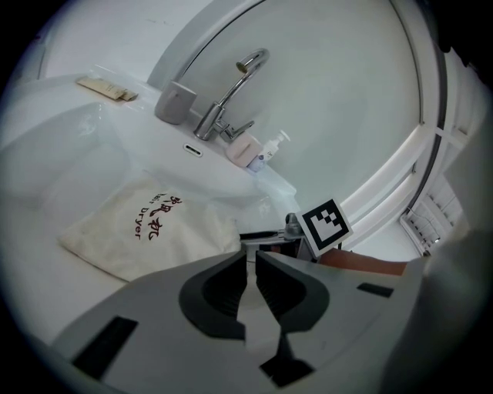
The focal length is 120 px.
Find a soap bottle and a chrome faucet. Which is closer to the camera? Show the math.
Soap bottle: pixel (243, 149), depth ≈ 30.9 cm
Chrome faucet: pixel (212, 122), depth ≈ 27.8 cm
Depths: 27.8 < 30.9
Closer: chrome faucet
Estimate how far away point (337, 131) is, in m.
0.537
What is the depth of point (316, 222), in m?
0.137
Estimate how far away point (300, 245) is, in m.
0.137
